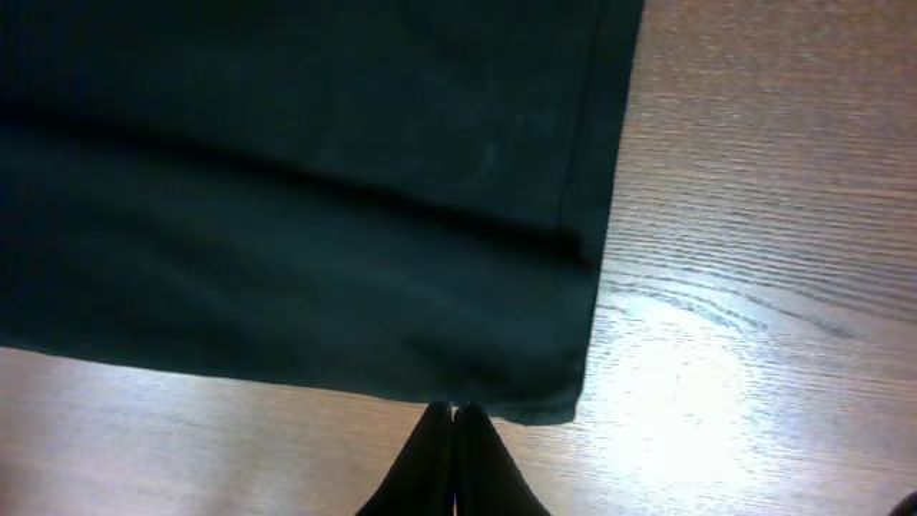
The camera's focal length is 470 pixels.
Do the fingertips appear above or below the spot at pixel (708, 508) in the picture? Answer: above
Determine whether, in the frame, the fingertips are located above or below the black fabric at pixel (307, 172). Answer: below
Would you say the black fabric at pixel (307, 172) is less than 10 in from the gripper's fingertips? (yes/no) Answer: yes
